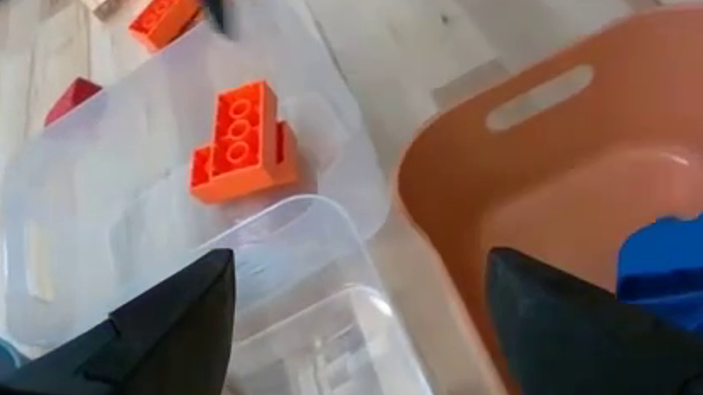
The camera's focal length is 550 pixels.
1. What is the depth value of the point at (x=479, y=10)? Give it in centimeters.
34.8 cm.
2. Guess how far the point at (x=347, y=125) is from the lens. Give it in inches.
13.4 in.
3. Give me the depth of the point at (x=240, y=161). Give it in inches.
11.5 in.
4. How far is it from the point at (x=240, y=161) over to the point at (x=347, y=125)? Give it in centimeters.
7.8 cm.
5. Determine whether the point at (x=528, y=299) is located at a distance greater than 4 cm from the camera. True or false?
True.
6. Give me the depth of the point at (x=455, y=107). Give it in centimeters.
22.1 cm.
